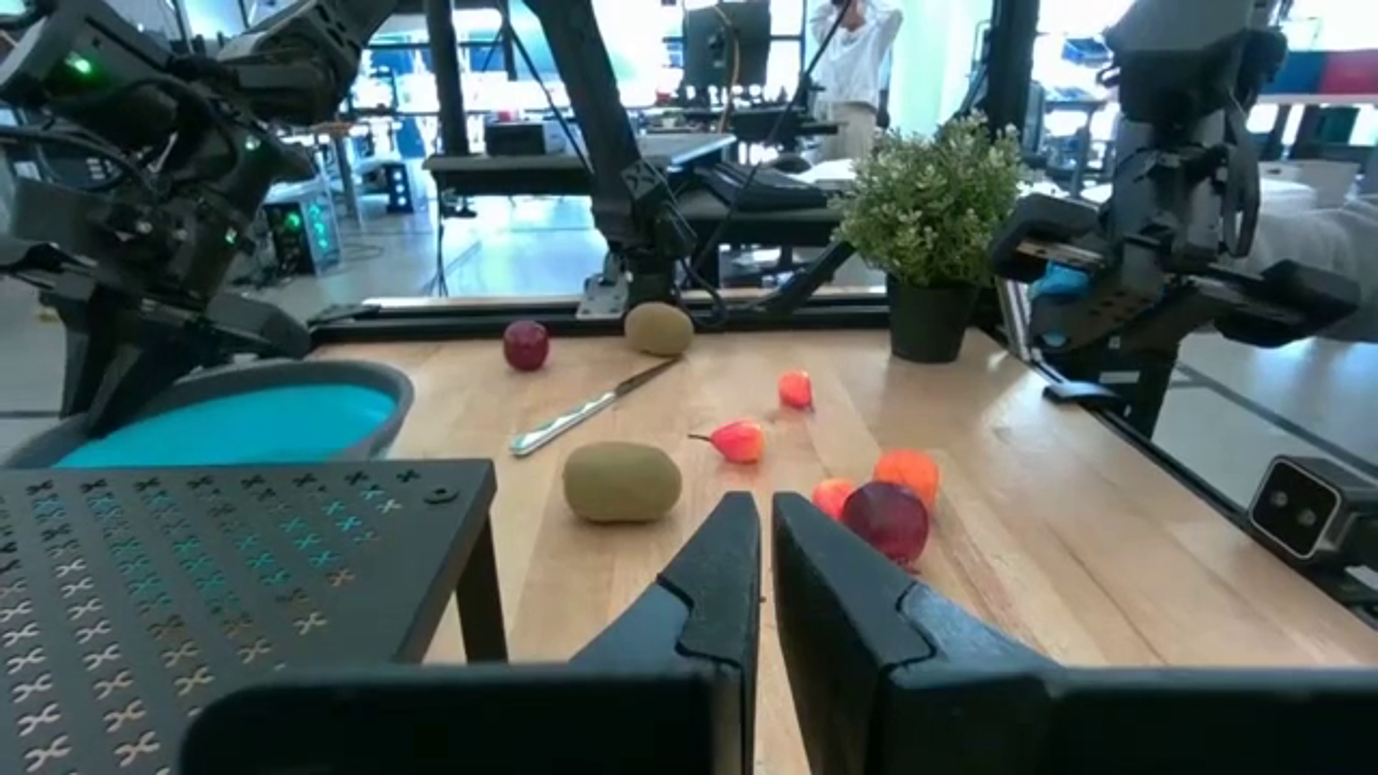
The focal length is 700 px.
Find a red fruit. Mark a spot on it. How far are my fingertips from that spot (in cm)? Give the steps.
Where the fingertips would meet: at (759, 516), depth ~ 11.0 cm
Red fruit: at (883, 509), depth ~ 36.2 cm
Ahead = object depth - fingertip depth = 36.2 - 11.0 = 25.2 cm
Right of the fingertips ~ 8.8 cm
Down from the fingertips ~ 4.0 cm
Total distance = sqrt(ahead**2 + right**2 + down**2) = sqrt(25.2**2 + 8.8**2 + 4.0**2) = 27.0 cm
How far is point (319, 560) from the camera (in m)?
0.173
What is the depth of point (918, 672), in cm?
5.6
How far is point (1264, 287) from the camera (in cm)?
38.5
